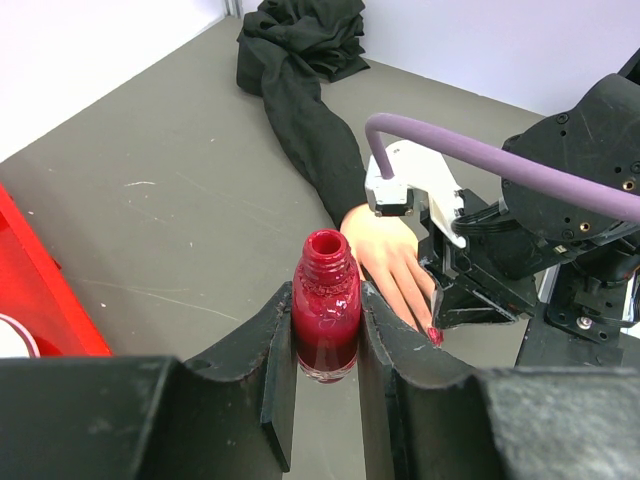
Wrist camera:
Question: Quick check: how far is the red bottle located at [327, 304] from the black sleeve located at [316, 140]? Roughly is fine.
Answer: 43 centimetres.

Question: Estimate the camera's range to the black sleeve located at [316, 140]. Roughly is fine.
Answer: 51 centimetres.

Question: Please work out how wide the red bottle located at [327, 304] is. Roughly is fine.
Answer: 2 centimetres.

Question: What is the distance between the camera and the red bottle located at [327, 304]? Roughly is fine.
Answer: 10 centimetres.

